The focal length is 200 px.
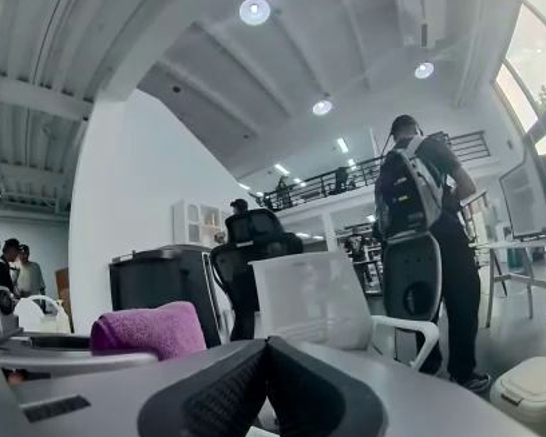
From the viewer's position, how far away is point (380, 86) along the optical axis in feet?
16.254

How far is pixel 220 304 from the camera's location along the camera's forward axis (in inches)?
51.04

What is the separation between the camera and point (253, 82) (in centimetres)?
520.4

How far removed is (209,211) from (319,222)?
3.754 metres

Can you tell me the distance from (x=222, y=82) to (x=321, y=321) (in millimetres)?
6156

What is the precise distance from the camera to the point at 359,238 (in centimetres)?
538.5

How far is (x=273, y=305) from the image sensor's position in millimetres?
743

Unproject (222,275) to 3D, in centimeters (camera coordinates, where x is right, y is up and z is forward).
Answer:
(-27.8, -31.6, 106.8)

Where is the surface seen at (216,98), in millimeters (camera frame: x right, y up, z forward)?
(-1562, 3421, 5225)

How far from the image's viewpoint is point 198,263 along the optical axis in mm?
1212

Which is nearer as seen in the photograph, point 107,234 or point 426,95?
point 107,234

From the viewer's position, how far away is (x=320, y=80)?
510.8 centimetres

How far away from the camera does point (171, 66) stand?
4.126m

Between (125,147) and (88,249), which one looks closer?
(88,249)

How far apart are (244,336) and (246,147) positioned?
6.744 metres

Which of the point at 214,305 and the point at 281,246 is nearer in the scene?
the point at 281,246

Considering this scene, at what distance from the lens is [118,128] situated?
1.323m

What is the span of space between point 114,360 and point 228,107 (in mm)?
6559

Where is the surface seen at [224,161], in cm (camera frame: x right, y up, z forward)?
(-170.6, 205.2, 697.3)

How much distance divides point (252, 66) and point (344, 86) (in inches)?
107.67

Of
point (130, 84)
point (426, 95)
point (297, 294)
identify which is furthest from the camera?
point (426, 95)

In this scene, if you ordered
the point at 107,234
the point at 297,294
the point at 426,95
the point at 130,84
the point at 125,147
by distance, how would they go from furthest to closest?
the point at 426,95 → the point at 125,147 → the point at 130,84 → the point at 107,234 → the point at 297,294

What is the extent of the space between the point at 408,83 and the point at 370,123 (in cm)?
166.3
